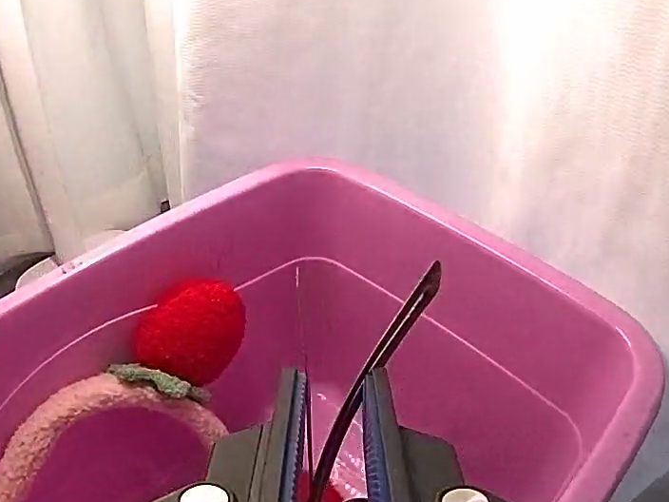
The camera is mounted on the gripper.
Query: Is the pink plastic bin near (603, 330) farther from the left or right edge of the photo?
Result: Left
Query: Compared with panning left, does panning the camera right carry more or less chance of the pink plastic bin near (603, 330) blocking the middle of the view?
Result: More
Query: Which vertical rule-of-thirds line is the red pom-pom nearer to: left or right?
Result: Left
